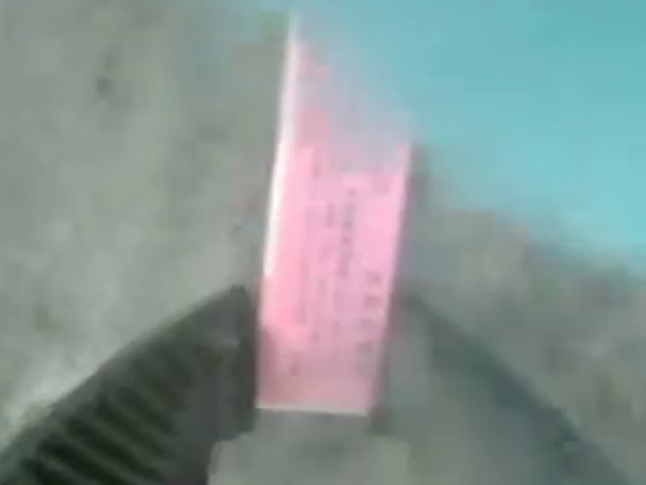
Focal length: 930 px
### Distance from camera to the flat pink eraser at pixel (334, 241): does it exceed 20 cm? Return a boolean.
false

